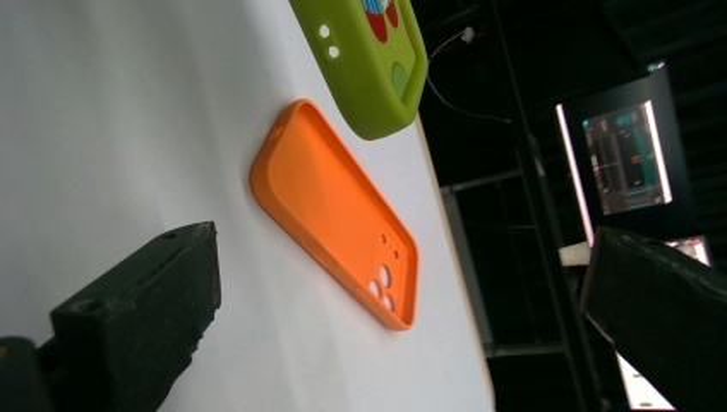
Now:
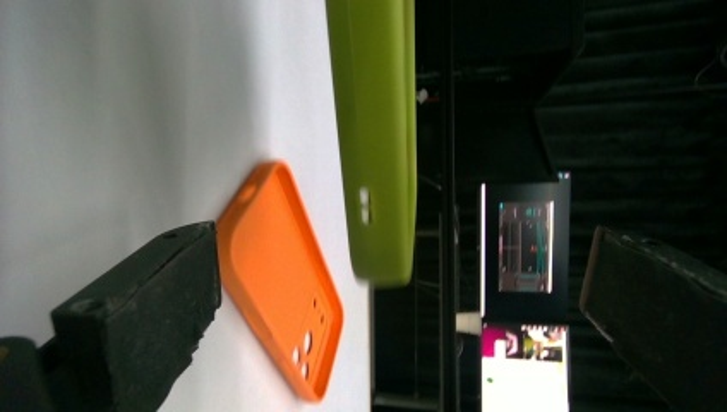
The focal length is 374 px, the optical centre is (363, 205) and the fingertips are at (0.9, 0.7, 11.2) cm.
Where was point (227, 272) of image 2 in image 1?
[271, 204]
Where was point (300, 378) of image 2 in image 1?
[384, 308]
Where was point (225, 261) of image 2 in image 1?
[266, 194]
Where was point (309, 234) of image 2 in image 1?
[355, 167]
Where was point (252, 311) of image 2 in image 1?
[312, 242]
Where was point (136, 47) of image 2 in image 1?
out of view
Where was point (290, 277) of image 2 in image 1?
[347, 212]
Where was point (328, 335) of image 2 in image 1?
[406, 270]
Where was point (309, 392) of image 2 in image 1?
[397, 321]
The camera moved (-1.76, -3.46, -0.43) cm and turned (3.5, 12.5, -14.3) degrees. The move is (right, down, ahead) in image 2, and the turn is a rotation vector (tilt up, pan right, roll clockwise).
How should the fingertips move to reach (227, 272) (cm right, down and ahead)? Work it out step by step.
In image 1: (271, 204)
Lens distortion: small
Corrected for the turn = (271, 204) rotated by (-3.5, -12.5, 14.3) degrees = (179, 192)
Shift in y = 192 − 272 = -80 px
Pixels from centre = 192 − 205 = -13 px
Depth = (focal length × move down − pixels from centre × move ahead) / shift = (374 × (-3.46) − (-13) × (-0.43)) / (-80) = (-1294.04 − 5.59) / (-80) = -1299.63 / (-80) = 16.2 cm
Right of the camera = (x − centre x) × depth / focal length = (227 − 363) × 16.2 / 374 = -5.9 cm
Down from the camera = (y − centre y) × depth / focal length = (272 − 205) × 16.2 / 374 = 2.9 cm
From the fingertips = (right, down, depth) − fingertips = (-5.9, 2.9, 16.2) − (0.9, 0.7, 11.2) = (-6.8, 2.2, 5.0) cm
Between the fingers? no
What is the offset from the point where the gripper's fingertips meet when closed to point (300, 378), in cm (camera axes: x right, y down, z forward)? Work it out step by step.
In image 1: (384, 308)
Lens distortion: small
Corrected for the turn = (384, 308) rotated by (-3.5, -12.5, 14.3) degrees = (272, 327)
Shift in y = 327 − 378 = -51 px
Pixels from centre = 327 − 205 = 122 px
Depth = (focal length × move down − pixels from centre × move ahead) / shift = (374 × (-3.46) − 122 × (-0.43)) / (-51) = (-1294.04 − (-52.46)) / (-51) = -1241.58 / (-51) = 24.3 cm
Right of the camera = (x − centre x) × depth / focal length = (300 − 363) × 24.3 / 374 = -4.1 cm
Down from the camera = (y − centre y) × depth / focal length = (378 − 205) × 24.3 / 374 = 11.2 cm
From the fingertips = (right, down, depth) − fingertips = (-4.1, 11.2, 24.3) − (0.9, 0.7, 11.2) = (-5.0, 10.5, 13.1) cm
Between the fingers? no
